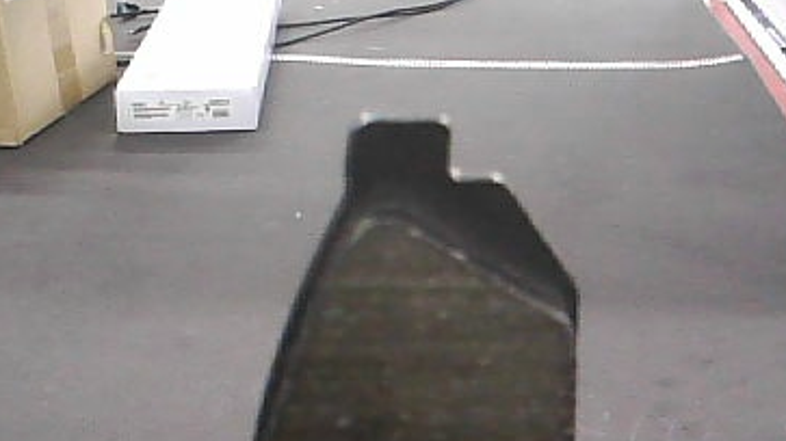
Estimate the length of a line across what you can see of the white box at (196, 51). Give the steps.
Physical span ≈ 14.2 cm
Opposite edges: (137, 51), (269, 51)
Span in the image = 269 - 137 = 132 px
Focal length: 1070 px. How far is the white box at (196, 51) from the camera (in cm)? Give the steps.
Distance = focal length * physical span / span in the image = 1070 * 14.2 / 132 = 115.1 cm
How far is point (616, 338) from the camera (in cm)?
70.3
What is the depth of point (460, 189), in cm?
12.2
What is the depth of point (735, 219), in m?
0.87
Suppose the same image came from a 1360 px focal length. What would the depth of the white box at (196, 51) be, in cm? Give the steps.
Distance = focal length * physical span / span in the image = 1360 * 14.2 / 132 = 146.3 cm
